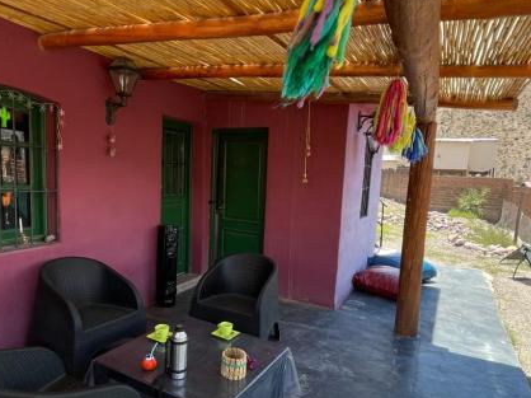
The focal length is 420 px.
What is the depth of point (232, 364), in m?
2.299
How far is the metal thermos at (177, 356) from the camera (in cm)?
227.1
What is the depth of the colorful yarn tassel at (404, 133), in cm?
313.5
